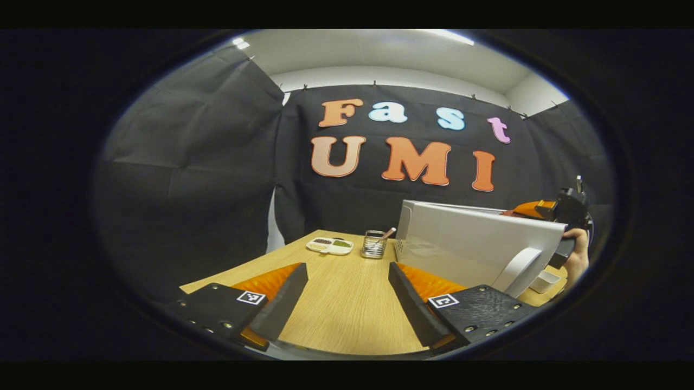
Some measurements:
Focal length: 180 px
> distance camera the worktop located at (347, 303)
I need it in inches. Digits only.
11.4
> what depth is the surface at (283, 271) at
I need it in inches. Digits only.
5.2
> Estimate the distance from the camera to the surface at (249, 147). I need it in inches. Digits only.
33.2
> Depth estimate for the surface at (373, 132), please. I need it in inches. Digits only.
35.9
